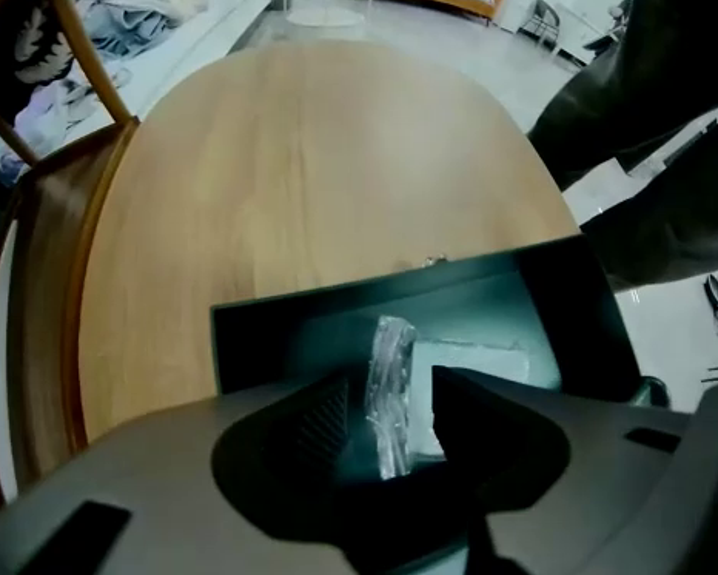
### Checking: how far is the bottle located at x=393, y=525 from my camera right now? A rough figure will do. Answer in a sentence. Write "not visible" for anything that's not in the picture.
not visible

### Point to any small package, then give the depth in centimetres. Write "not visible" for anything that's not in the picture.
x=389, y=366, 15cm

